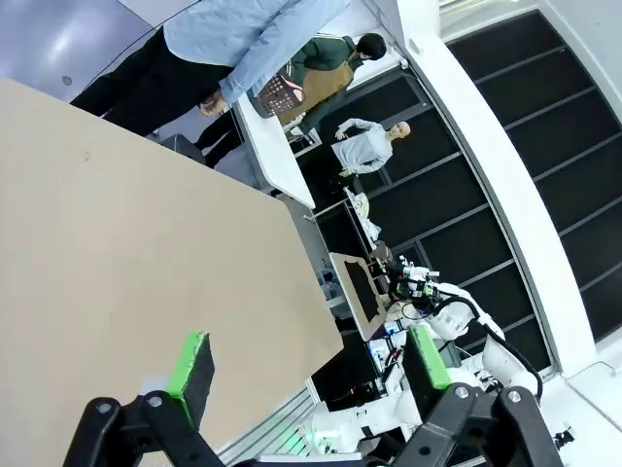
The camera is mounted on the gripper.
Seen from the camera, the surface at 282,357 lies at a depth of 80 cm.
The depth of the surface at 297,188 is 173 cm.
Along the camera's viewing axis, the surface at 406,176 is 515 cm out.
